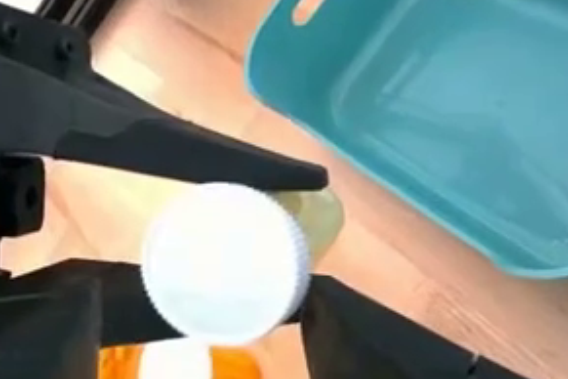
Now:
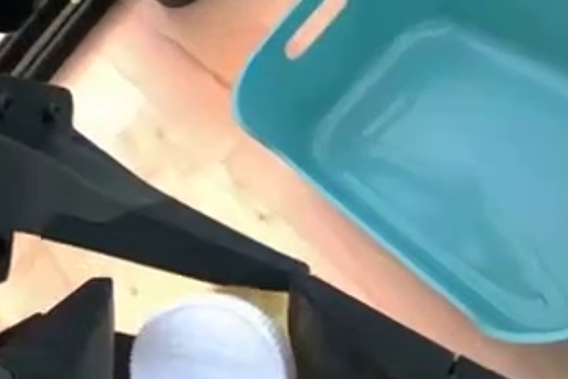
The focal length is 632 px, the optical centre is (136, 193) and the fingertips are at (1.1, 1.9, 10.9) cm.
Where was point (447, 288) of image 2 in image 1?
[469, 233]
